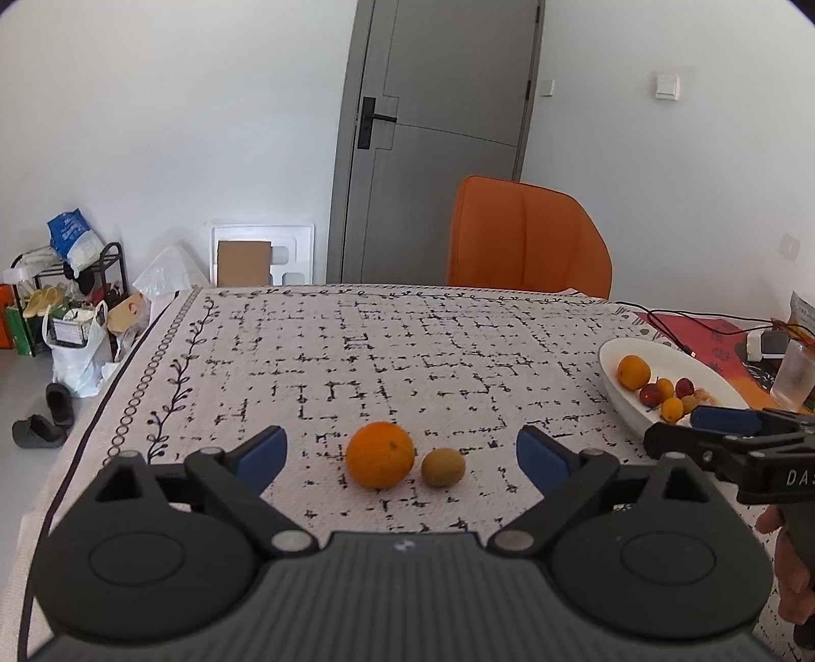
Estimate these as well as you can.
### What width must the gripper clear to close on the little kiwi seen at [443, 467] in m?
0.028

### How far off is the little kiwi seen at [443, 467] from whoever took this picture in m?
0.225

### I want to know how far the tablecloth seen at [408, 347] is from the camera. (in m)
0.374

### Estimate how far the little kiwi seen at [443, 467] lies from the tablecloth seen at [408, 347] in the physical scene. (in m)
0.167

